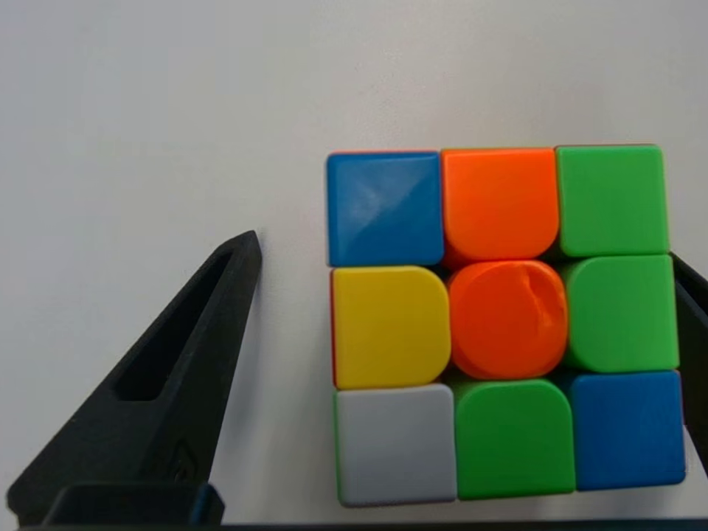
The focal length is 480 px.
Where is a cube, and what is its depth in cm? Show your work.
Pixel: (503, 324)
Edges: (505, 260), (512, 378)
Size in the image = √((512 − 505)² + (378 − 260)²) = 118 px
Real size ≈ 1.8 cm
Depth = focal length × real size ÷ size in the image = 480 × 1.8 ÷ 118 = 7.3 cm
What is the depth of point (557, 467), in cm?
7.3
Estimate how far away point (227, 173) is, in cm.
13.4
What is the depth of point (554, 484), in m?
0.073
